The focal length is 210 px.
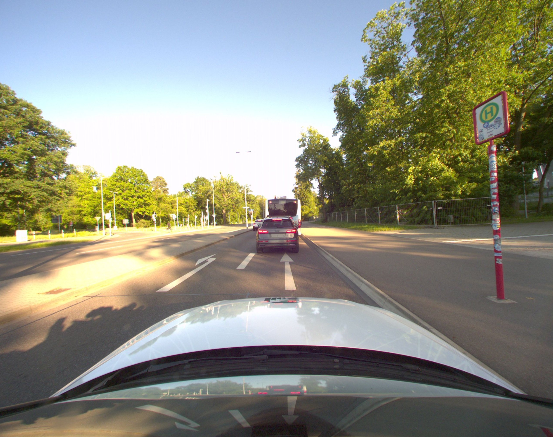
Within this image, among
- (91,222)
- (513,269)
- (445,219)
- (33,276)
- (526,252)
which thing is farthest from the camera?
(91,222)

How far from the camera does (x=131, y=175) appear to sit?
73608 mm

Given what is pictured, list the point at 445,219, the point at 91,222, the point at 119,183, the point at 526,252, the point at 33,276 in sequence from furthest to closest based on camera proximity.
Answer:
1. the point at 91,222
2. the point at 119,183
3. the point at 445,219
4. the point at 526,252
5. the point at 33,276

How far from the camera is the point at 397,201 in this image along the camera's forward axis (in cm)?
1908

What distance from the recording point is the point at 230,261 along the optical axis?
7.63 metres

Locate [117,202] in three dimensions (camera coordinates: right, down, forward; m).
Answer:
(-50.32, -5.08, 67.15)

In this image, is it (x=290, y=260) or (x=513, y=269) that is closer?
(x=513, y=269)

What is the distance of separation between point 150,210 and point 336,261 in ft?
264

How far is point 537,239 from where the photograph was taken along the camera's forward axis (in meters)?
7.74

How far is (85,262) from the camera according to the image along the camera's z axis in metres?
8.10

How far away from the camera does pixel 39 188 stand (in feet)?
99.5

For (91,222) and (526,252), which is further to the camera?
(91,222)

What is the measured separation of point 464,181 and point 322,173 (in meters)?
25.7

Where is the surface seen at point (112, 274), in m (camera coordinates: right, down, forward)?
(-4.34, 1.46, 5.64)

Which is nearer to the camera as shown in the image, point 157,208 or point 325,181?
point 325,181

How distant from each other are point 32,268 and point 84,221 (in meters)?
84.8

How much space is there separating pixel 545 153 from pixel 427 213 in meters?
15.2

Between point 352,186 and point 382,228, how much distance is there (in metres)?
15.9

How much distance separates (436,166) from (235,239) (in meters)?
17.5

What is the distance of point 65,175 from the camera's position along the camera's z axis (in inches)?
1290

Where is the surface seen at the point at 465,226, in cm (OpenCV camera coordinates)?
(1372, 55, 1504)

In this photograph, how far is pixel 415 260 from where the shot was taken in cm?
587

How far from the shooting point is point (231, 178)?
71.1 meters
